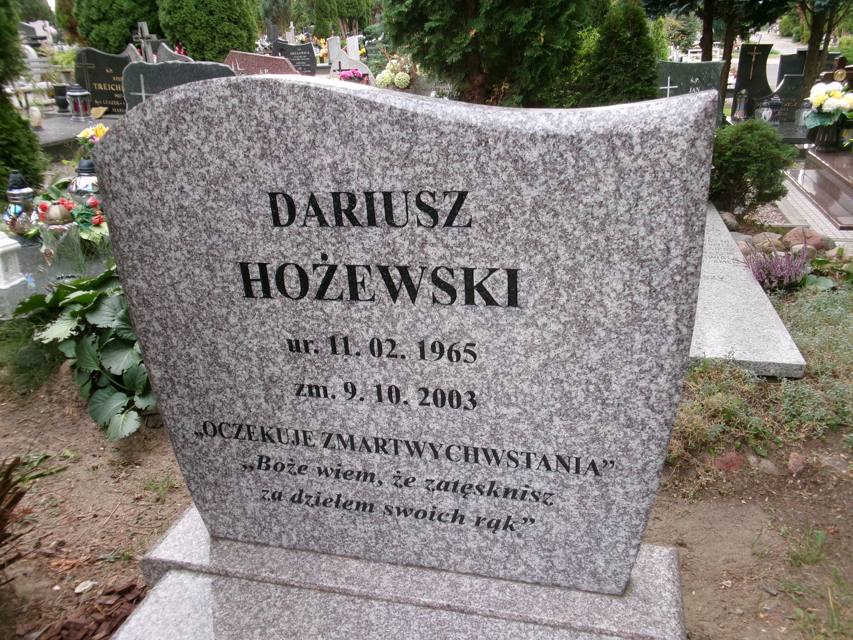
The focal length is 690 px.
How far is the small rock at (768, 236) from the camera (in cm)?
332.0
